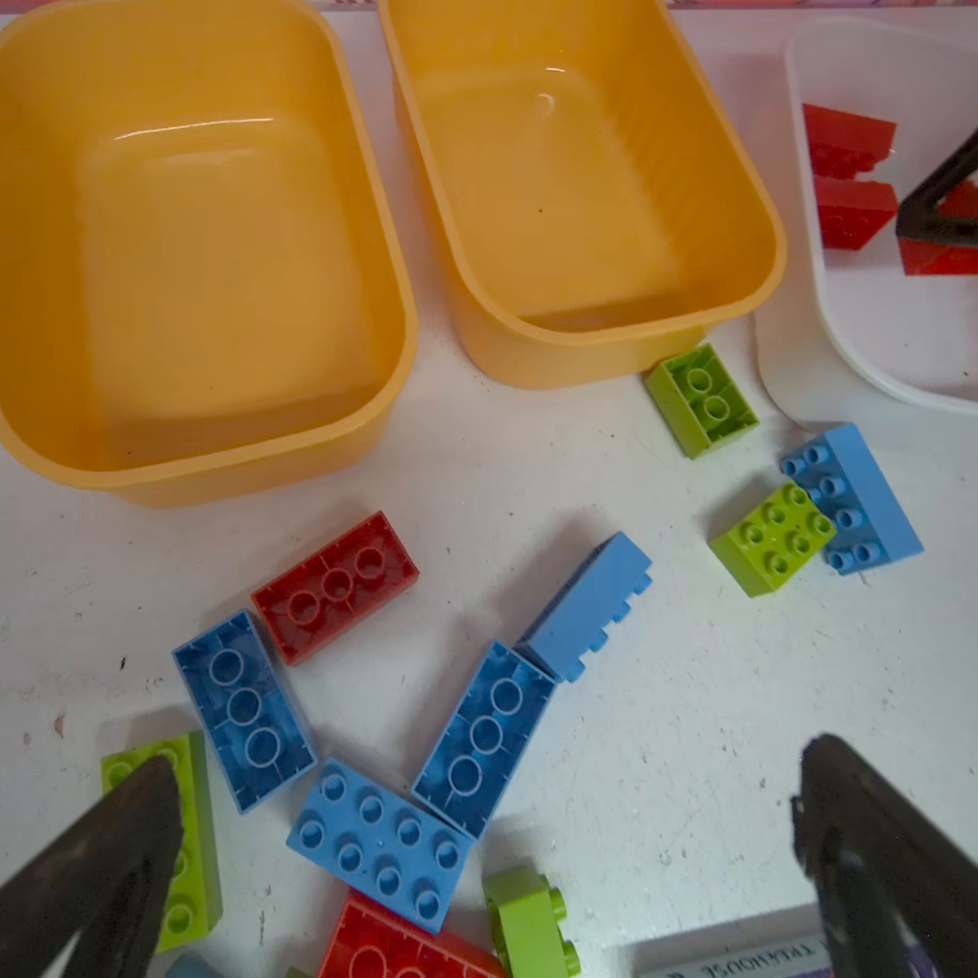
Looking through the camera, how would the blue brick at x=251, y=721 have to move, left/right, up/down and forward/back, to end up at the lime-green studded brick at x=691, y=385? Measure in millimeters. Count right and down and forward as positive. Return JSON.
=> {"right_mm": 202, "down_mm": -133, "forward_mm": 69}
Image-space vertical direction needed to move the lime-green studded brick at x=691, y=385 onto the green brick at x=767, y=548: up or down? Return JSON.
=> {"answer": "down"}
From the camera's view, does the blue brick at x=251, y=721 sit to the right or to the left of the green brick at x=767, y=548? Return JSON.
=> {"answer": "left"}
